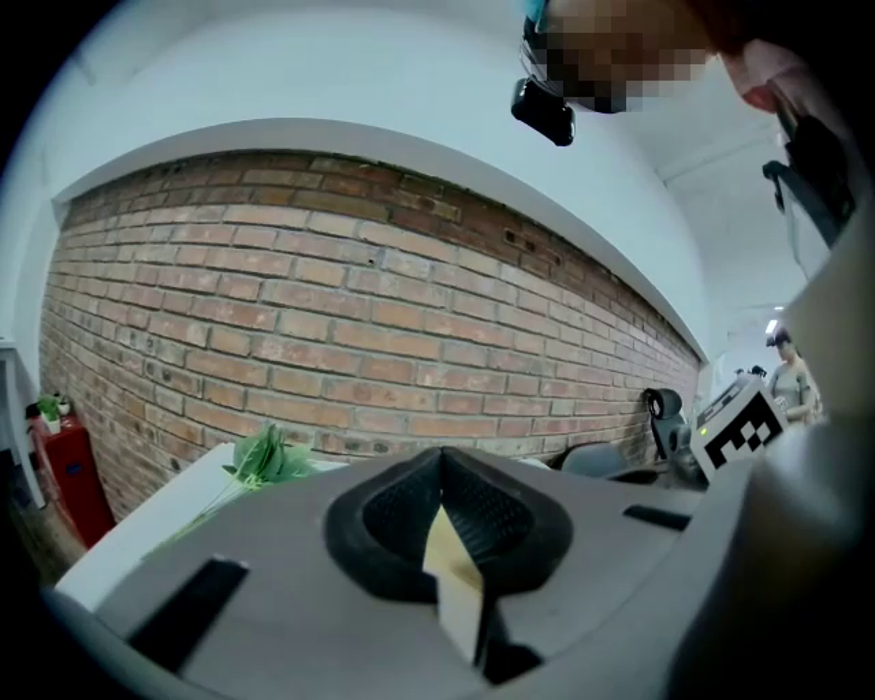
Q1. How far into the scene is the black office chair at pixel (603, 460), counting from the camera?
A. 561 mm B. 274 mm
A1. A

